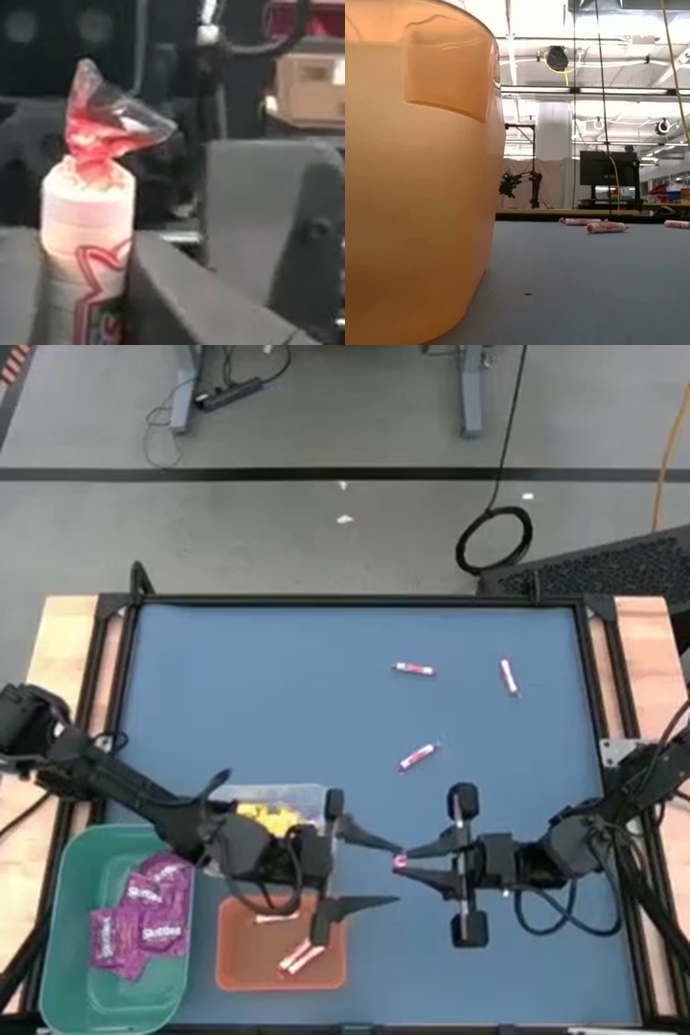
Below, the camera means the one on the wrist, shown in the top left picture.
The thin pink-and-white stick near <85, 339> is at a depth of 10 cm.
The point at <69, 188> is at a depth of 10 cm.
The point at <50, 38> is at a depth of 18 cm.
The point at <130, 224> is at a depth of 10 cm.
The point at <125, 62> is at a depth of 18 cm.
The point at <24, 341> is at a depth of 7 cm.
From the lens, the point at <94, 146> is about 10 cm away.
